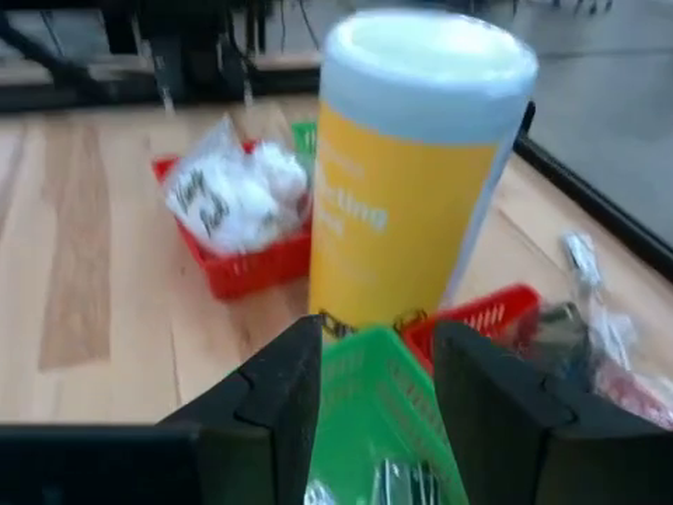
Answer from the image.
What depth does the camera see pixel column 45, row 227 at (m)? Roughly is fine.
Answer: Roughly 0.41 metres.
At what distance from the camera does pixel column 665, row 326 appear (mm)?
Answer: The camera is 393 millimetres from pixel column 665, row 326.
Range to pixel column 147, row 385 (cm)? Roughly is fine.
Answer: About 31 centimetres.
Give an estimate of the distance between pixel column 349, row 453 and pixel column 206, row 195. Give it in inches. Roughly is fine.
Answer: Approximately 8 inches.
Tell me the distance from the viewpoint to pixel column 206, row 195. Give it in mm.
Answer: About 314 millimetres.
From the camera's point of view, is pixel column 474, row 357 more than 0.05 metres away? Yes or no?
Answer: Yes.
